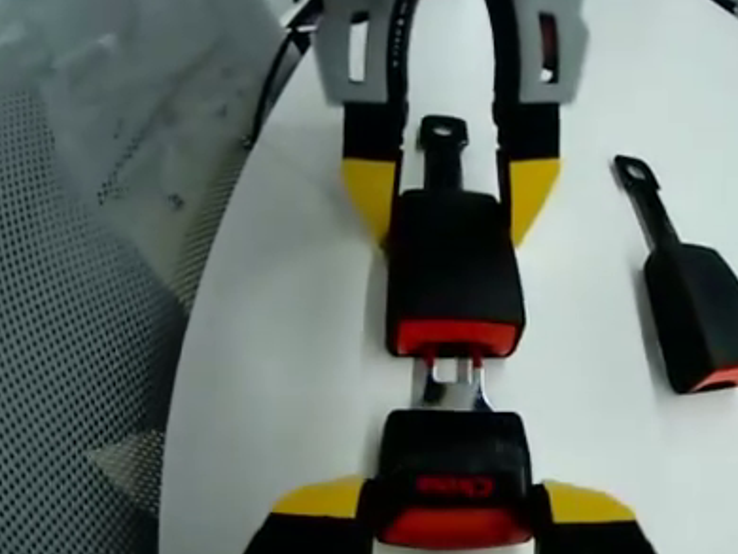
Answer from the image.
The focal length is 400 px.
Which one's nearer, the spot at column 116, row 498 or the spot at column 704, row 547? the spot at column 704, row 547
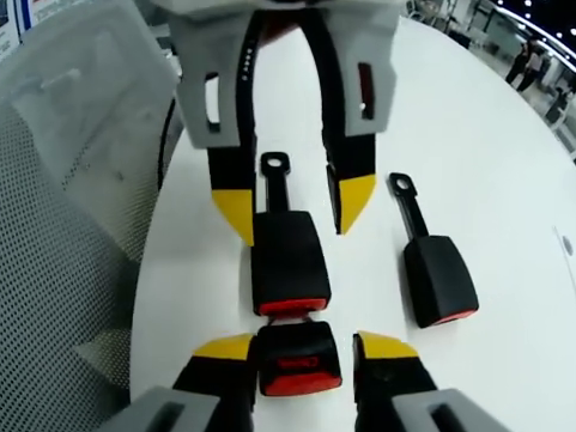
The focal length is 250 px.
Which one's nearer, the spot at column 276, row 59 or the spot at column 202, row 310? the spot at column 202, row 310
